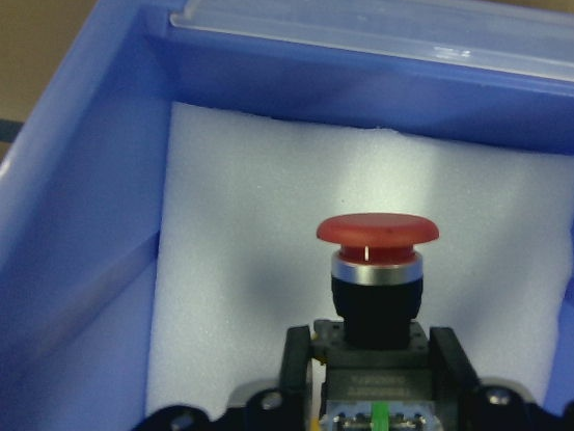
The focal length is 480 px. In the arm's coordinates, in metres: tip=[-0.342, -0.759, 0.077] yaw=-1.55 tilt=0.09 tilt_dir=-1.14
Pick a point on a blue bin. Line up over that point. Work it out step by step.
Blue bin: pixel (81, 171)
Going straight down, the gripper lands at: (370, 356)
Gap right in the picture: about -0.077 m
Gap up in the picture: about 0.065 m
Picture right, in the arm's axes = (cos(yaw), sin(yaw)) = (cos(-1.55), sin(-1.55)) = (0.021, -1.000)
Picture up, in the arm's axes = (-sin(yaw), cos(yaw)) = (1.000, 0.021)
Move = gap right * picture right + gap up * picture up = -0.077 * (0.021, -1.000) + 0.065 * (1.000, 0.021) = (0.063, 0.078) m
Target = tip + move = (-0.342, -0.759) + (0.063, 0.078) = (-0.279, -0.681) m
Length of the move = sqrt(0.063^2 + 0.078^2) = 0.100 m
Lined up to begin with (within 0.02 m)? 0.100 >= 0.02, so no
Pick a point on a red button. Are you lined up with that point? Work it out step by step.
Red button: pixel (372, 238)
Going straight down, the gripper lands at: (370, 356)
Gap right in the picture: about -0.001 m
Gap up in the picture: about 0.042 m
Picture right, in the arm's axes = (cos(yaw), sin(yaw)) = (cos(-1.55), sin(-1.55)) = (0.021, -1.000)
Picture up, in the arm's axes = (-sin(yaw), cos(yaw)) = (1.000, 0.021)
Move = gap right * picture right + gap up * picture up = -0.001 * (0.021, -1.000) + 0.042 * (1.000, 0.021) = (0.042, 0.002) m
Target = tip + move = (-0.342, -0.759) + (0.042, 0.002) = (-0.300, -0.757) m
Length of the move = sqrt(0.042^2 + 0.002^2) = 0.042 m
Lined up (within 0.02 m)? 0.042 >= 0.02, so no
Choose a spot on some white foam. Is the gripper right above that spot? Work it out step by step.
White foam: pixel (254, 182)
Going straight down, the gripper lands at: (370, 356)
Gap right in the picture: about -0.040 m
Gap up in the picture: about 0.057 m
Picture right, in the arm's axes = (cos(yaw), sin(yaw)) = (cos(-1.55), sin(-1.55)) = (0.021, -1.000)
Picture up, in the arm's axes = (-sin(yaw), cos(yaw)) = (1.000, 0.021)
Move = gap right * picture right + gap up * picture up = -0.040 * (0.021, -1.000) + 0.057 * (1.000, 0.021) = (0.056, 0.041) m
Target = tip + move = (-0.342, -0.759) + (0.056, 0.041) = (-0.286, -0.718) m
Length of the move = sqrt(0.056^2 + 0.041^2) = 0.069 m
Lined up (within 0.02 m)? 0.069 >= 0.02, so no
